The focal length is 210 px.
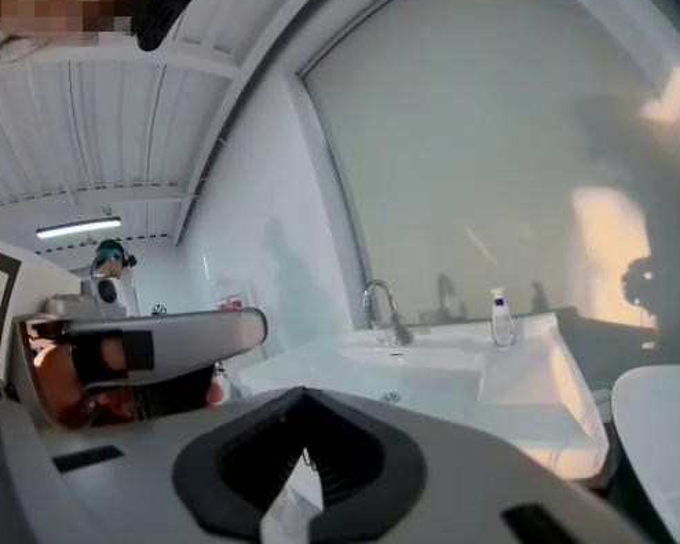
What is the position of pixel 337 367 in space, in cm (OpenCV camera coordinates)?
(-0.3, 34.7, 71.5)

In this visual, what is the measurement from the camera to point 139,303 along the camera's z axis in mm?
2676

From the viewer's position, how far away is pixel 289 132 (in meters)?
1.115

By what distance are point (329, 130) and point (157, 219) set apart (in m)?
3.340

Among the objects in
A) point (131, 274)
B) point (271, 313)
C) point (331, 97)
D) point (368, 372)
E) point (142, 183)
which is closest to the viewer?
point (368, 372)

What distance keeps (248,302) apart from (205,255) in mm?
1289

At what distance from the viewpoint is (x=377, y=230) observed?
98.9 centimetres

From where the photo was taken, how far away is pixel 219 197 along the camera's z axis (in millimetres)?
1874

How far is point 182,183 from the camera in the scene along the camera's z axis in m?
2.220

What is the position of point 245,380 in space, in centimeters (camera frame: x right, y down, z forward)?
(-36.1, 42.2, 69.1)

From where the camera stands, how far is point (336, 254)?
0.998 metres

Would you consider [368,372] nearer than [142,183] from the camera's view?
Yes

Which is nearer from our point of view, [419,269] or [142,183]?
[419,269]

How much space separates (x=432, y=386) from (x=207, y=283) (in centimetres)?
281.1

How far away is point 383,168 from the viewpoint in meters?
0.936

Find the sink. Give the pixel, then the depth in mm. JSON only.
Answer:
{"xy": [431, 360], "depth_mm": 611}

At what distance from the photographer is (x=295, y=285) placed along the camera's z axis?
1229 mm

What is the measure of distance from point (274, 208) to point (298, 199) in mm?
236
